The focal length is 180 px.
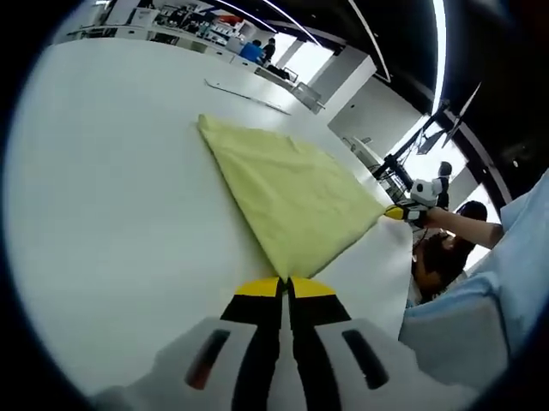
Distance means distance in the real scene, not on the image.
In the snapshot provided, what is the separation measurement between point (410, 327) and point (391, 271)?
11.3 centimetres

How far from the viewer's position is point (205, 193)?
0.14m

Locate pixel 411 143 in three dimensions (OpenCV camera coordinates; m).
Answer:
(0.746, -0.336, 0.822)

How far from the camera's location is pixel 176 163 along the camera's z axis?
0.14 meters

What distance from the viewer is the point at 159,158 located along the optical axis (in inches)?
4.99

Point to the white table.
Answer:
(111, 214)

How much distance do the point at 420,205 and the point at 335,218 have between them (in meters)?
0.33

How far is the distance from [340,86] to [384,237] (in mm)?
4417

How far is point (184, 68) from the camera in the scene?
32.2 cm

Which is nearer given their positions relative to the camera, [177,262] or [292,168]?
[177,262]

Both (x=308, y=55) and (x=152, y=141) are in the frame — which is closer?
(x=152, y=141)

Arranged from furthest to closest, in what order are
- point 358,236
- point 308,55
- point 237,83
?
1. point 308,55
2. point 237,83
3. point 358,236

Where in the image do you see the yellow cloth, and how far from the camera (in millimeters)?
[287,193], 202 millimeters

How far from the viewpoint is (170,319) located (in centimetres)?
6.5

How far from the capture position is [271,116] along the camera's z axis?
0.40m

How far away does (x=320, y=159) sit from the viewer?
0.35 m

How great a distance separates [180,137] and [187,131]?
0.02m

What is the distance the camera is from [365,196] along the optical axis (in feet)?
1.30

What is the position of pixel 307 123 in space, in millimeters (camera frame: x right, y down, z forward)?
(86, -273, 595)
